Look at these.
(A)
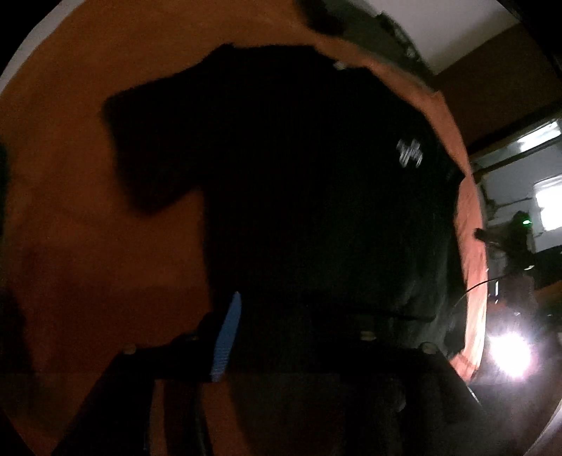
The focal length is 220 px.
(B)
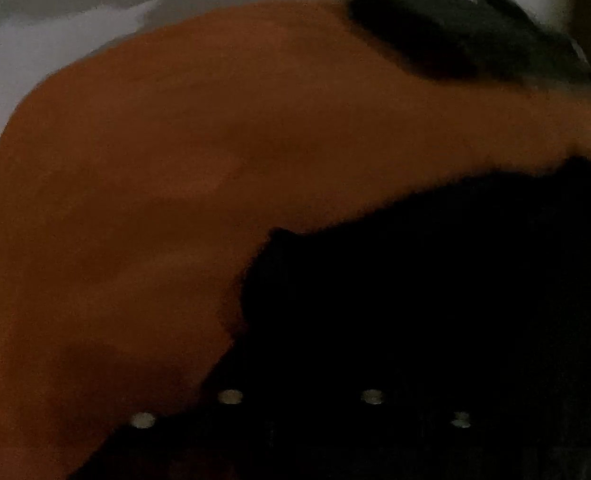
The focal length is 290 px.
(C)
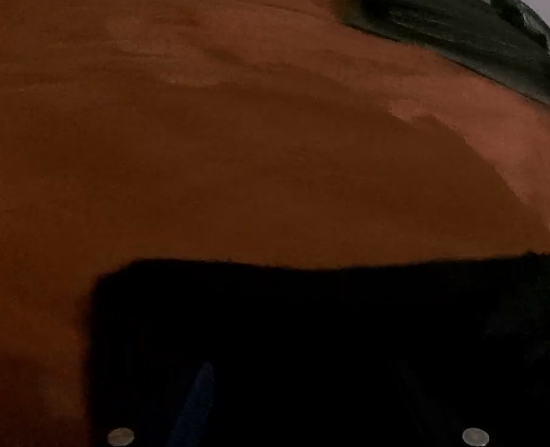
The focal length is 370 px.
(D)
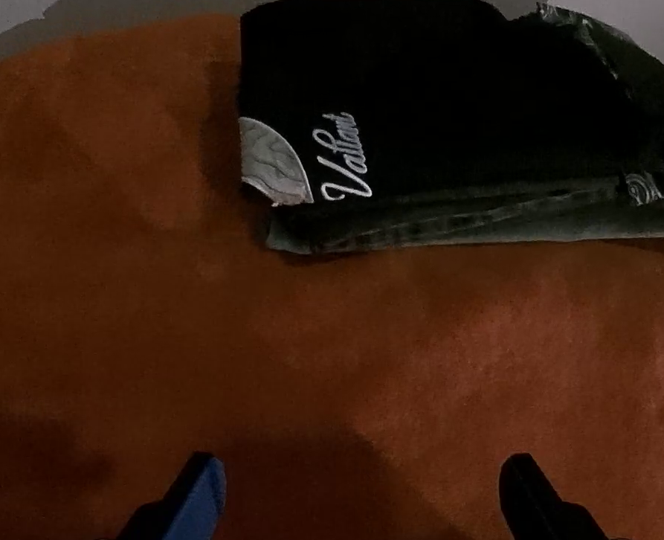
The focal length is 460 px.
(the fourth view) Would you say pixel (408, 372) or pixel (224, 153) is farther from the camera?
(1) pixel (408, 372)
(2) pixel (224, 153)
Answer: 2
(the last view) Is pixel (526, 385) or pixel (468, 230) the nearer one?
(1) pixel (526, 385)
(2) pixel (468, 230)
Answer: 1
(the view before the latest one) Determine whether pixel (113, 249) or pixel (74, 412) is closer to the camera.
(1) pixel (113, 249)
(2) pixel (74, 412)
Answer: 2
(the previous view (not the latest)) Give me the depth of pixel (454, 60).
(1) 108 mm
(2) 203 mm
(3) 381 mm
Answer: 3
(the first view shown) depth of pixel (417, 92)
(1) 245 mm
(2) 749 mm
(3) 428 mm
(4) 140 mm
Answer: 3
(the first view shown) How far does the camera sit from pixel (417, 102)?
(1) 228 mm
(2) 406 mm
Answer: 2
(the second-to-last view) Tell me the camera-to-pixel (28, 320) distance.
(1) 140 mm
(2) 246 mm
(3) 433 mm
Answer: 1
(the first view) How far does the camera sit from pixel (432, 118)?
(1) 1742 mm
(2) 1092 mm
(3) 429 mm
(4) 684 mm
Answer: 3
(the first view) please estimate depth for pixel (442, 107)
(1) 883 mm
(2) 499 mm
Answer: 2
